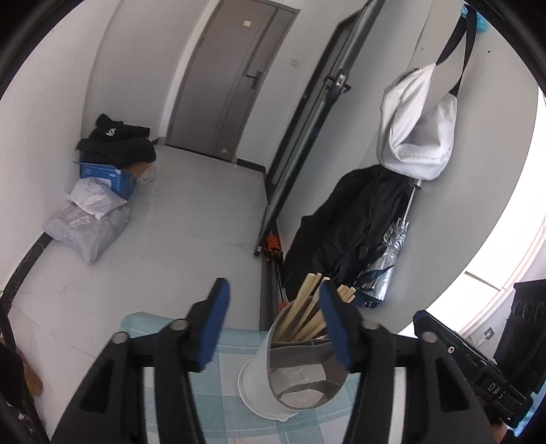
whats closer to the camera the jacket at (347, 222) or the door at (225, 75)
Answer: jacket
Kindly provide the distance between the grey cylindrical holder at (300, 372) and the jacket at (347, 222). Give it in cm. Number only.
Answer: 31.8
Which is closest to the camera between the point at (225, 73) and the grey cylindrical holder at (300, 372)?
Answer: grey cylindrical holder at (300, 372)
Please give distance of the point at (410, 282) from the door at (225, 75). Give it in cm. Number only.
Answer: 232.2
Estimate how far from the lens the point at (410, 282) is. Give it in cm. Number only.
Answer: 39.6
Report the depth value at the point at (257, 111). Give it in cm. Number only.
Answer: 197.9
